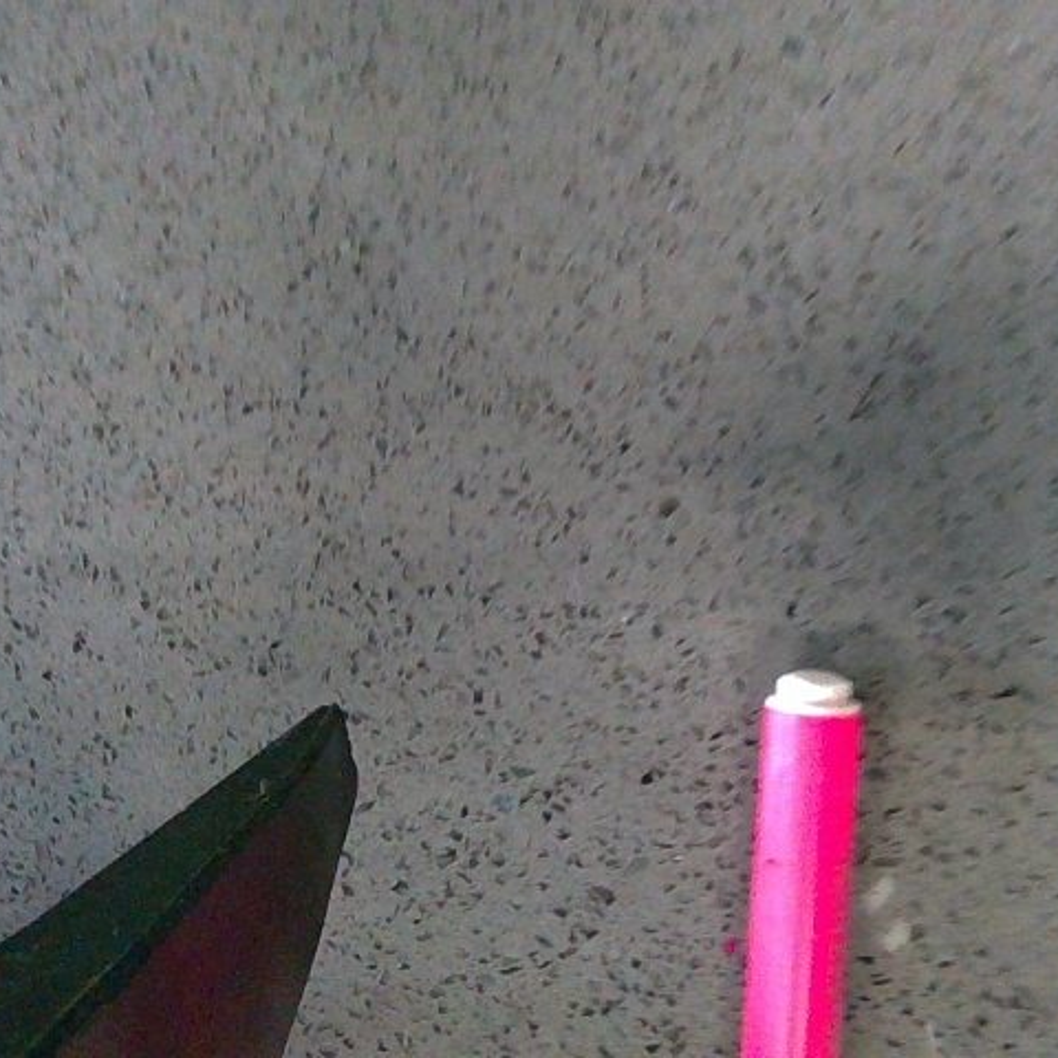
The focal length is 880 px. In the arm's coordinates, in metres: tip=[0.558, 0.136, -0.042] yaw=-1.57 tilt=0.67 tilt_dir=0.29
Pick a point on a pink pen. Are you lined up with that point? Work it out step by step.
Pink pen: pixel (812, 721)
Where the gripper would land if lowered vertically: (735, 705)
Error right in the picture ≈ 0.013 m
Error up in the picture ≈ -0.002 m
Picture right, in the arm's axes = (cos(yaw), sin(yaw)) = (cos(-1.57), sin(-1.57)) = (0.001, -1.000)
Picture up, in the arm's axes = (-sin(yaw), cos(yaw)) = (1.000, 0.001)
Move = error right * picture right + error up * picture up = 0.013 * (0.001, -1.000) + (-0.002) * (1.000, 0.001) = (-0.002, -0.013) m
New position = tip + move = (0.558, 0.136) + (-0.002, -0.013) = (0.556, 0.123) m
Length of the move = sqrt((-0.002)^2 + (-0.013)^2) = 0.013 m
Lined up (within 0.02 m)? 0.013 < 0.02, so yes
